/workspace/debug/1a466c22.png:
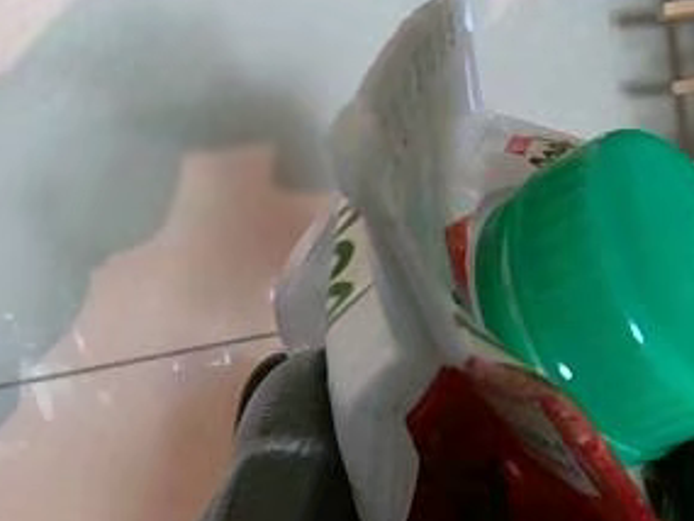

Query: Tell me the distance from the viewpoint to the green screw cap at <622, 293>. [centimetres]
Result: Approx. 7.0 cm
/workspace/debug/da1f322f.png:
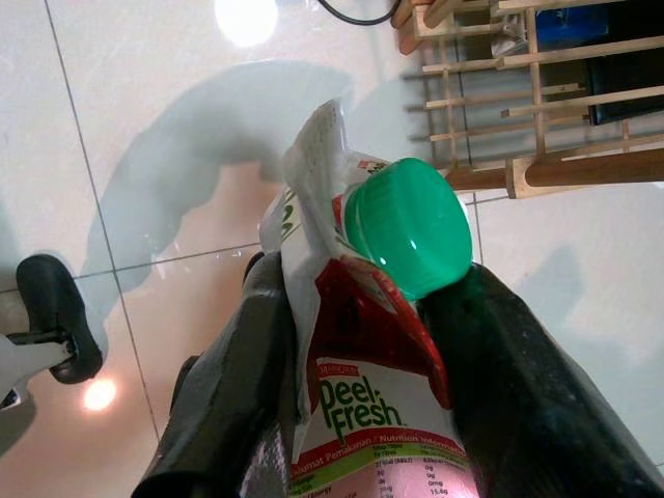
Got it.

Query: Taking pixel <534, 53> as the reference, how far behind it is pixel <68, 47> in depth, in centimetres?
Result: Approx. 16.9 cm
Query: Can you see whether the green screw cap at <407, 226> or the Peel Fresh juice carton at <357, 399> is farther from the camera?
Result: The Peel Fresh juice carton
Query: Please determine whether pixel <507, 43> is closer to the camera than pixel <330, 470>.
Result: No
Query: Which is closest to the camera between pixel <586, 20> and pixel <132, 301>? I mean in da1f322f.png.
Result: Pixel <586, 20>
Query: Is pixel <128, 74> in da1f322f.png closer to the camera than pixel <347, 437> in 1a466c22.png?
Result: No
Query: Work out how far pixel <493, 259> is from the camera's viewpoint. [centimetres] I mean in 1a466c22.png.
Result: Approx. 7.6 cm
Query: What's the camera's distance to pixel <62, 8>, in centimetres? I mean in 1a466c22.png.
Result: Approx. 63.2 cm
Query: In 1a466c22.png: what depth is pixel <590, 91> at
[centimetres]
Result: Approx. 63.5 cm
